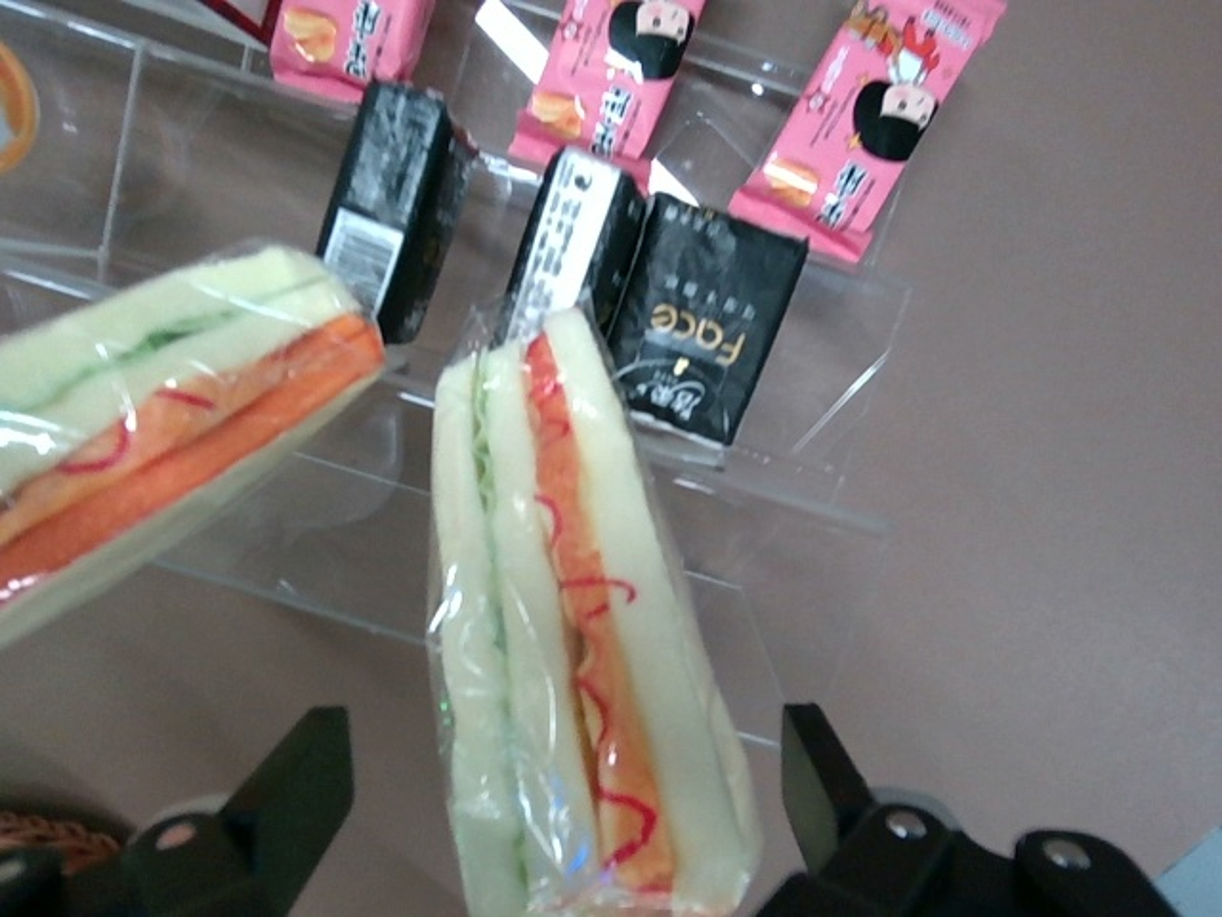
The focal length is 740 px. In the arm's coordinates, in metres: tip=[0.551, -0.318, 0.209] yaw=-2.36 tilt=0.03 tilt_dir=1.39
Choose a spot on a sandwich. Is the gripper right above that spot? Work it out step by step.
Sandwich: pixel (575, 652)
Spot straight below the gripper: (573, 712)
Offset right in the picture ≈ 0.001 m
Offset up in the picture ≈ 0.016 m
Picture right, in the arm's axes = (cos(yaw), sin(yaw)) = (cos(-2.36), sin(-2.36)) = (-0.710, -0.704)
Picture up, in the arm's axes = (-sin(yaw), cos(yaw)) = (0.704, -0.710)
Move = offset right × picture right + offset up × picture up = 0.001 × (-0.710, -0.704) + 0.016 × (0.704, -0.710) = (0.011, -0.012) m
New position = tip + move = (0.551, -0.318) + (0.011, -0.012) = (0.562, -0.330) m
Length of the move = √(0.011² + (-0.012)²) = 0.016 m
Lined up (within 0.02 m)? 0.016 < 0.02, so yes
